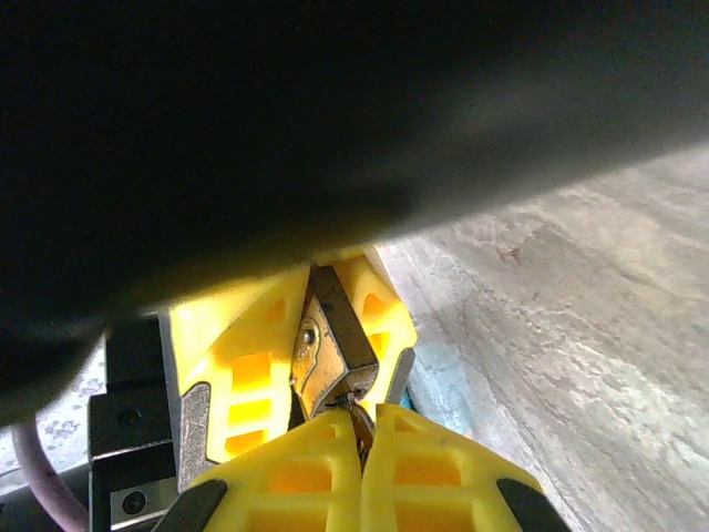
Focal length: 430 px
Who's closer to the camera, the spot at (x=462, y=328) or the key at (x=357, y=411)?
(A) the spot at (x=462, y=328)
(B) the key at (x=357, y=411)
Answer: B
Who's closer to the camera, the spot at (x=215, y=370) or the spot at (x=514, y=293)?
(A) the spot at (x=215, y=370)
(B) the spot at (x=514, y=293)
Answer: A
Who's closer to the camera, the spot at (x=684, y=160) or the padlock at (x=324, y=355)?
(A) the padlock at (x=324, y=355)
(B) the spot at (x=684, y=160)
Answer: B
